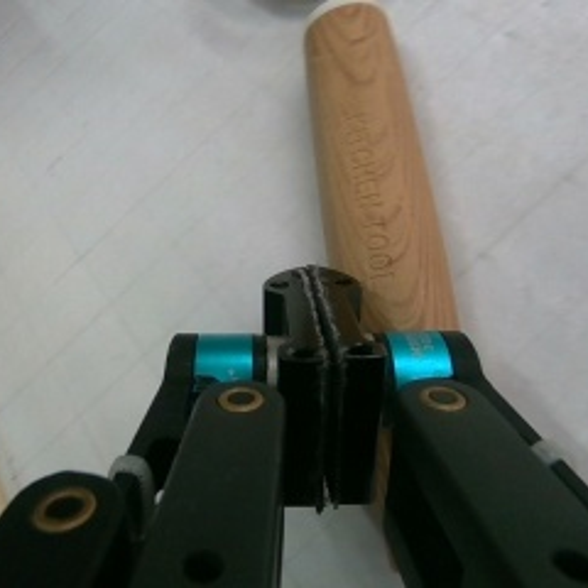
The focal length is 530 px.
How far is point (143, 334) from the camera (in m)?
0.138
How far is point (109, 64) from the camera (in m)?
0.184
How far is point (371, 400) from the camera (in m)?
0.076
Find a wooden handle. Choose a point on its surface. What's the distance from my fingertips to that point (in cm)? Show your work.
Where the fingertips would meet: at (293, 324), depth ≈ 11.2 cm
Wooden handle: at (383, 236), depth ≈ 11.2 cm
Ahead = object depth - fingertip depth = 11.2 - 11.2 = 0.0 cm
Right of the fingertips ≈ 1.9 cm
Down from the fingertips ≈ -1.8 cm
Distance = sqrt(ahead^2 + right^2 + down^2) = sqrt(0.0^2 + 1.9^2 + (-1.8)^2) = 2.6 cm
